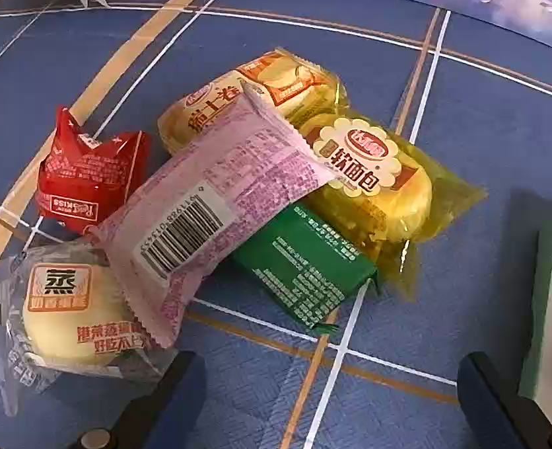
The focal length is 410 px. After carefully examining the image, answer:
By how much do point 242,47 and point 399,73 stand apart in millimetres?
117

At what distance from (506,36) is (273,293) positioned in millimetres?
290

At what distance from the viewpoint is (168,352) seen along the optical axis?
0.538ft

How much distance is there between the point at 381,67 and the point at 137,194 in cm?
19.1

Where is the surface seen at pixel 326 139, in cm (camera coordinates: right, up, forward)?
(2.3, 3.9, 18.4)

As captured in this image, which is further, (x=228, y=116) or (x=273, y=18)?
(x=273, y=18)

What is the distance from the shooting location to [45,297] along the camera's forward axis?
154 millimetres

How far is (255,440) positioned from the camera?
162 mm

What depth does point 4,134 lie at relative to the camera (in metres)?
0.279

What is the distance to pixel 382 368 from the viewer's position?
171 mm

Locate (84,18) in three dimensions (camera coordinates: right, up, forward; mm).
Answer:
(-204, 212, 348)

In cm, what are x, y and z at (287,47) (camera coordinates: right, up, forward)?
(0.6, 13.1, 28.1)

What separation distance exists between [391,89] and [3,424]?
317mm

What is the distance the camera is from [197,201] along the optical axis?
151 mm

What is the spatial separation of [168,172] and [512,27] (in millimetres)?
306

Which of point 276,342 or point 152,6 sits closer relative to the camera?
point 276,342

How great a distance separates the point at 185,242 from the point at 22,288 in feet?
0.281

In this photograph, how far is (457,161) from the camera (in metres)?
0.219

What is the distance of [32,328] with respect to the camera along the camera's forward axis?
150 mm

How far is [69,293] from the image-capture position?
0.159 m

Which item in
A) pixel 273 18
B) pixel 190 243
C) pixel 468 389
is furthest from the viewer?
pixel 273 18

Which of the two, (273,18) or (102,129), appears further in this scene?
(273,18)

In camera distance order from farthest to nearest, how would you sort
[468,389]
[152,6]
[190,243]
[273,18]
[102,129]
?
[152,6] → [273,18] → [102,129] → [190,243] → [468,389]
